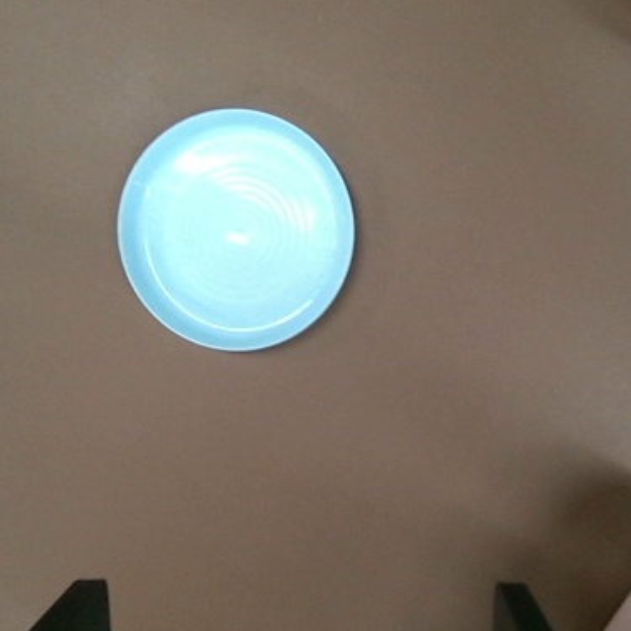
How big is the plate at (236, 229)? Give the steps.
True size: about 18.9 cm
Edges: (236, 110), (236, 352)
Apparent size = 352 - 110 = 242 px
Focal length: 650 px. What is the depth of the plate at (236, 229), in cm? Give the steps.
Depth = focal length * true size / apparent size = 650 * 18.9 / 242 = 50.8 cm
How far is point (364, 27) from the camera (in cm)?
50.3
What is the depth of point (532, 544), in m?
0.55
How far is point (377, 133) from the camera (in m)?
0.51
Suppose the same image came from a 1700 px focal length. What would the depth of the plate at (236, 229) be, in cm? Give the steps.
Depth = focal length * true size / apparent size = 1700 * 18.9 / 242 = 132.8 cm
